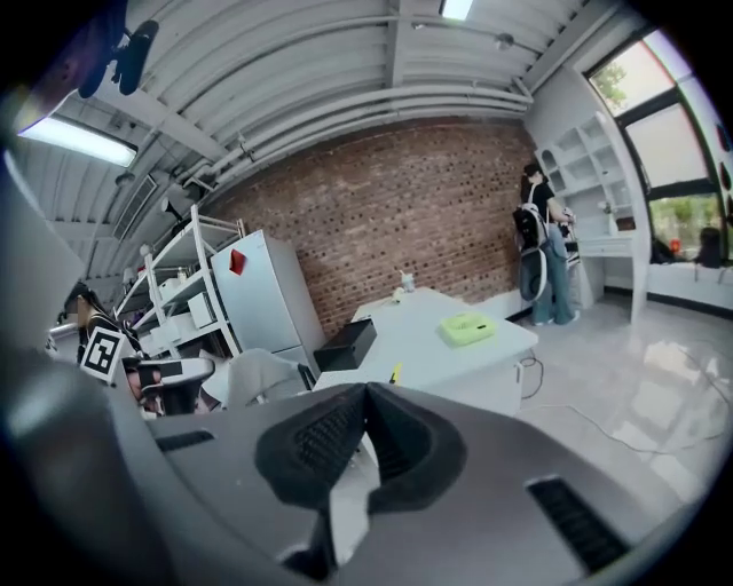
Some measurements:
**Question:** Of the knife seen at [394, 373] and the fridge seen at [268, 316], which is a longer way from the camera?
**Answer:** fridge

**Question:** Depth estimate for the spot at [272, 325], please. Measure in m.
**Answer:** 1.112

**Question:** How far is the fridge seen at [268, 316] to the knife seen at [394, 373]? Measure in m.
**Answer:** 1.029

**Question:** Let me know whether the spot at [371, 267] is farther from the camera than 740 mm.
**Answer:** yes

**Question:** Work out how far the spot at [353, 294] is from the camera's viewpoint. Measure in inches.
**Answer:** 66.7

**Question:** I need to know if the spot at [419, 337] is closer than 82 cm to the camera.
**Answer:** yes

